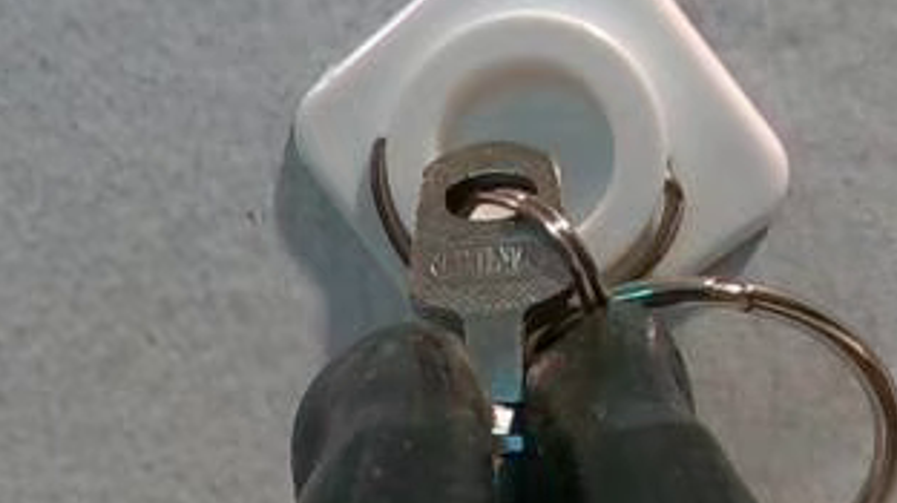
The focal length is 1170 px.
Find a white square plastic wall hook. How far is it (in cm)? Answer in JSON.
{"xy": [550, 41], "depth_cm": 11.6}
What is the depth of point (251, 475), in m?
0.142
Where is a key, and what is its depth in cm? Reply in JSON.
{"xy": [493, 280], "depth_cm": 11.4}
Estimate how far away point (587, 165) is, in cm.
11.8
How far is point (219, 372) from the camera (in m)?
0.140
